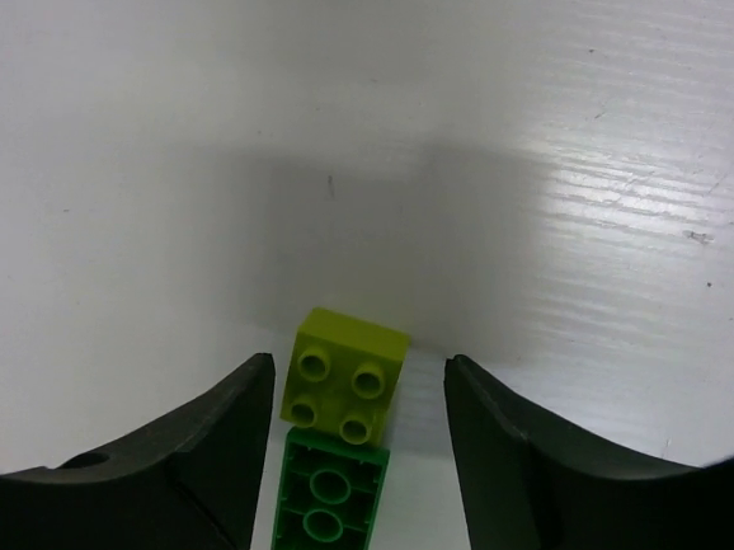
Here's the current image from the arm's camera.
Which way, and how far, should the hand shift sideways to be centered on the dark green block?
Left: 0.009 meters.

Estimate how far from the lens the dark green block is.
About 0.156 meters.

